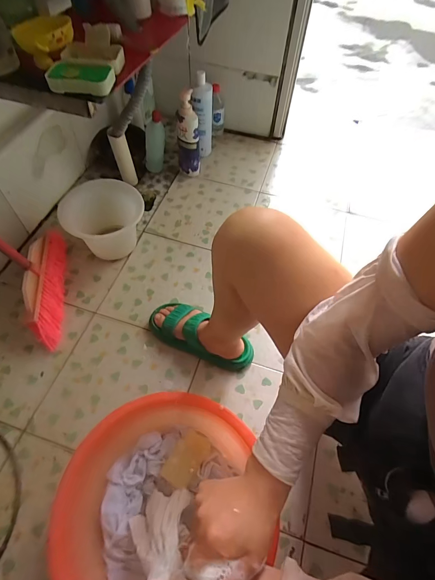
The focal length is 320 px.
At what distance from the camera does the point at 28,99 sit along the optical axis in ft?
2.052

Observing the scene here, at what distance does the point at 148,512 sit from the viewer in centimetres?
54.3

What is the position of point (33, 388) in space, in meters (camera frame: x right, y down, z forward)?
(-0.418, 0.224, 0.722)

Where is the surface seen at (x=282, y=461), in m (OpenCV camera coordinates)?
(0.069, 0.182, 0.337)

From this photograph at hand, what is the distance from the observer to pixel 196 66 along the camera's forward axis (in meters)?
1.078

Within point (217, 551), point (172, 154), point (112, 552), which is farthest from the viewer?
point (172, 154)

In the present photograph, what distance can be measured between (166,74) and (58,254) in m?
0.802

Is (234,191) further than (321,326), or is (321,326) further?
(234,191)

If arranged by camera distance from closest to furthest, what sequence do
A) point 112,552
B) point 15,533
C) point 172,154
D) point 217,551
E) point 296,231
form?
point 217,551 < point 296,231 < point 112,552 < point 15,533 < point 172,154

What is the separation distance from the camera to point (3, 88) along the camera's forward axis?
0.616m

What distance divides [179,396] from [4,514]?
1.316 feet

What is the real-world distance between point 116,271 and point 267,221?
61.7cm

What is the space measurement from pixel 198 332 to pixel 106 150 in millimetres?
767

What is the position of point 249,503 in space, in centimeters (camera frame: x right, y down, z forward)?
(3.3, 21.9, 32.6)

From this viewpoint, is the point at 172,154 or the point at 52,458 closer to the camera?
the point at 52,458

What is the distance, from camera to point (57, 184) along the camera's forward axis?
3.316 ft

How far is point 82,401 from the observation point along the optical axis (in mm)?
714

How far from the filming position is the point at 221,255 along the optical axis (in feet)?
1.394

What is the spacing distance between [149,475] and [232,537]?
34.2 cm

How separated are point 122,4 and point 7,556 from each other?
1165 mm

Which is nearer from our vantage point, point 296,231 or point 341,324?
point 341,324

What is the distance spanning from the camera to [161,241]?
0.962 metres

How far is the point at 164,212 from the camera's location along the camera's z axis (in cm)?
103.6
